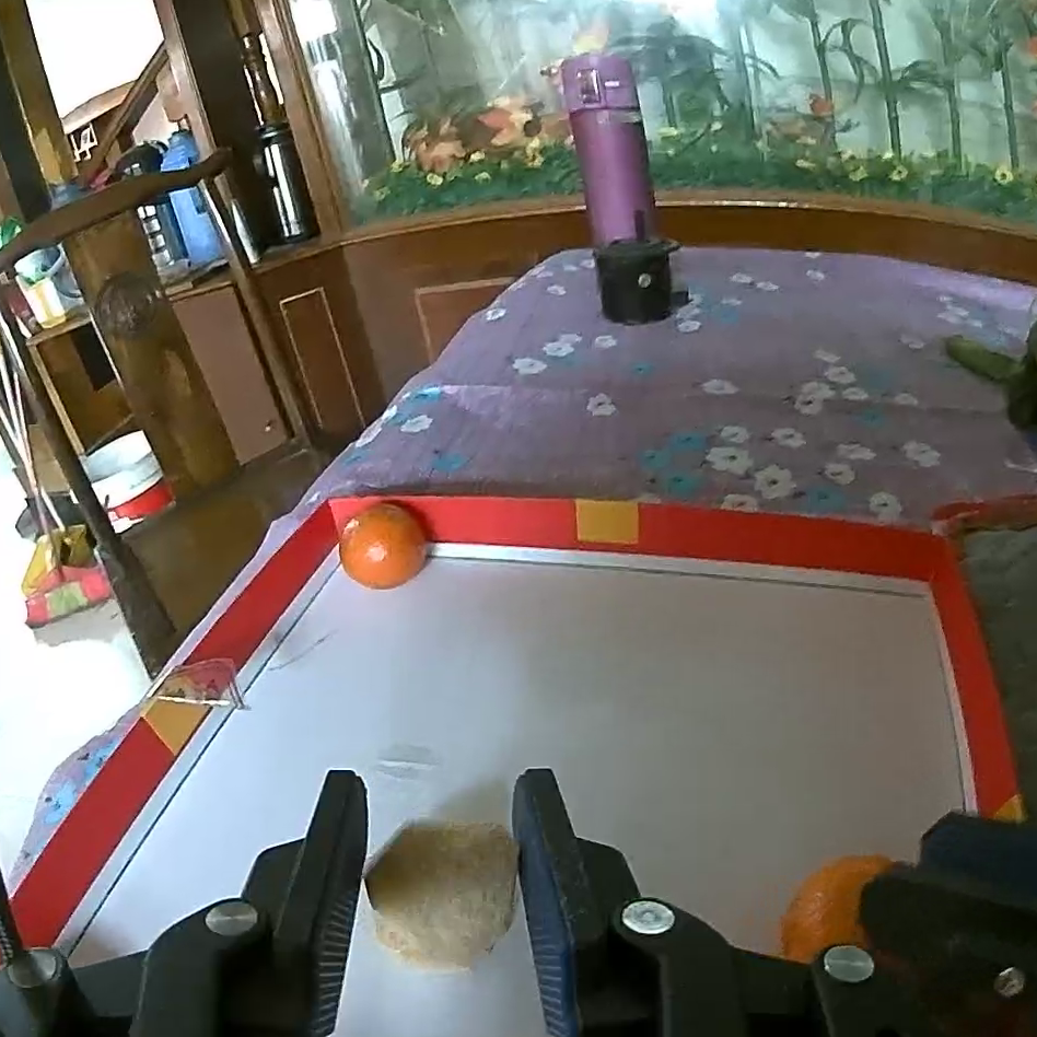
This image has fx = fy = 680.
[request] Would carrying the tangerine at x=383, y=548 to the purple bottle at x=602, y=98 move it farther from the camera or closer to the camera?
[reply] farther
[request] In terms of the image's left and right, which way does the tangerine at x=383, y=548 go to reach the purple bottle at x=602, y=98?
[reply] right
[request] Check this for me: is the tangerine at x=383, y=548 narrower than 2 cm? Answer yes or no.
[reply] no
[request] Down or up in the picture: which way must the tangerine at x=383, y=548 go to end up at the purple bottle at x=602, y=98?
[reply] up
